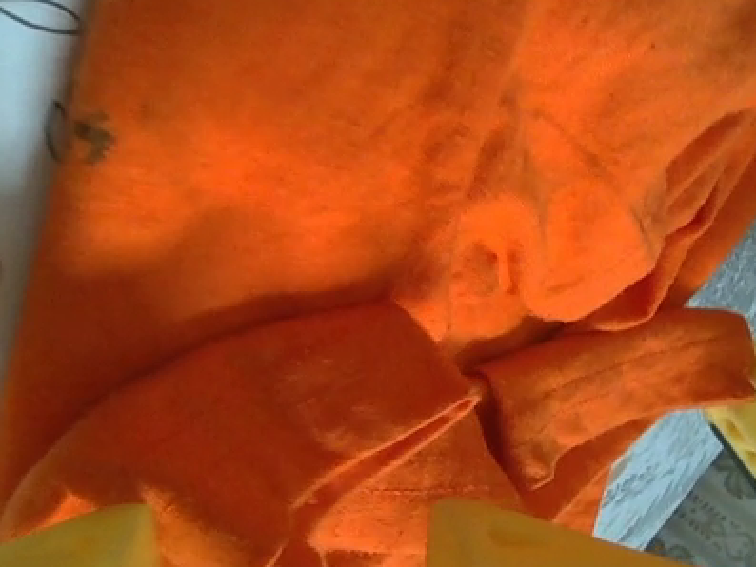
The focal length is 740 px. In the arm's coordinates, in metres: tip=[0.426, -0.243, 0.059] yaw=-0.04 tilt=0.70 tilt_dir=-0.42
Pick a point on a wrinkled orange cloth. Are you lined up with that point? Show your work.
Wrinkled orange cloth: pixel (450, 80)
Spot straight below the gripper: (237, 468)
Offset right in the image ≈ 0.055 m
Offset up in the image ≈ 0.034 m
Image right, in the arm's axes = (cos(yaw), sin(yaw)) = (cos(-0.04), sin(-0.04)) = (0.999, -0.040)
Image up, in the arm's axes = (-sin(yaw), cos(yaw)) = (0.040, 0.999)
Move = offset right × image right + offset up × image up = 0.055 × (0.999, -0.040) + 0.034 × (0.040, 0.999) = (0.056, 0.032) m
New position = tip + move = (0.426, -0.243) + (0.056, 0.032) = (0.482, -0.211) m
Length of the move = √(0.056² + 0.032²) = 0.064 m
Lined up (within 0.02 m)? 0.064 ≥ 0.02, so no
